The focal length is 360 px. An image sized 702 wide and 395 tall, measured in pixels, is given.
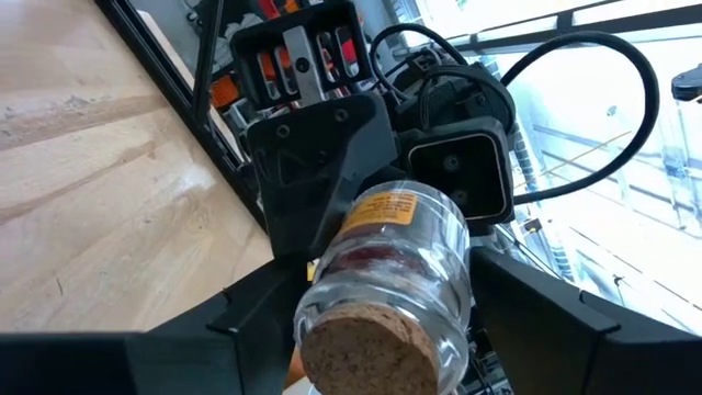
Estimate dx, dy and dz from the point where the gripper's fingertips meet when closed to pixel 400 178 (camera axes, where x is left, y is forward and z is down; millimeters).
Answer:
(-13, 68, -29)

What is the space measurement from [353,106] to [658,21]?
3279 mm

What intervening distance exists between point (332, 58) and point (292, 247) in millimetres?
100

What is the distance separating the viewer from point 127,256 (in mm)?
330

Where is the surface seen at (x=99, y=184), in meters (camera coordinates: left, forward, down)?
(0.246, 0.342, -0.014)

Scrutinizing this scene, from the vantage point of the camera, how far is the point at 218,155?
0.611 m

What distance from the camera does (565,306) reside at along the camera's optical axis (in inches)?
2.64

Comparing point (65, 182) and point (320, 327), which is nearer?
point (320, 327)

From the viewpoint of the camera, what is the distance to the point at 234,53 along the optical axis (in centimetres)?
15.6

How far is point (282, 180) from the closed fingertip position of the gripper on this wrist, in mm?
49

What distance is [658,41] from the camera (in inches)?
106.21

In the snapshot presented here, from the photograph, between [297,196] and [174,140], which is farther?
[174,140]

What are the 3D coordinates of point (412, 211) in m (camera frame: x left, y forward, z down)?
(-0.015, 0.092, 0.003)

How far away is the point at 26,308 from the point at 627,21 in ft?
11.375

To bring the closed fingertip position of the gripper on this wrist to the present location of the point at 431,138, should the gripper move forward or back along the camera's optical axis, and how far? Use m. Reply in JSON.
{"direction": "forward", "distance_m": 0.070}

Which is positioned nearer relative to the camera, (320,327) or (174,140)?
(320,327)

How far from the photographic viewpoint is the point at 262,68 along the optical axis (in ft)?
0.536

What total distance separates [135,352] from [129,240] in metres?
0.364

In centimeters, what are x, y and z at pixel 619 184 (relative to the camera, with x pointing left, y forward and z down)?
(-287.2, 379.8, -15.2)

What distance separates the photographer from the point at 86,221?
0.305m

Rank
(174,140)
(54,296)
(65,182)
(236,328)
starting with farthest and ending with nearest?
(174,140) > (65,182) > (54,296) > (236,328)

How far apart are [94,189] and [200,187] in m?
0.194

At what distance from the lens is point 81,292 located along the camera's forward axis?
26.9 cm

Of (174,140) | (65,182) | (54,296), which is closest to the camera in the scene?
(54,296)

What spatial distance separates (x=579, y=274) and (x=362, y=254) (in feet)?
17.762

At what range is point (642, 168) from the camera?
3441 millimetres

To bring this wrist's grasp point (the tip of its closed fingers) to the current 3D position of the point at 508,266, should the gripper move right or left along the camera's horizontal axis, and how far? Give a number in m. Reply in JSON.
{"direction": "right", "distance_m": 0.028}
